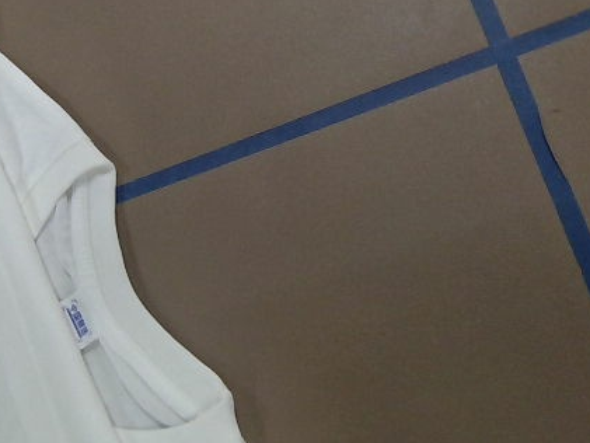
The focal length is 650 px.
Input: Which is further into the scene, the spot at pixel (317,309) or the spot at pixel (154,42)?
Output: the spot at pixel (154,42)
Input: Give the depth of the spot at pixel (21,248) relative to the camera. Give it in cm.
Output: 36.3 cm
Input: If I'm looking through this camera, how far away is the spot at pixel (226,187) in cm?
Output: 34.8 cm
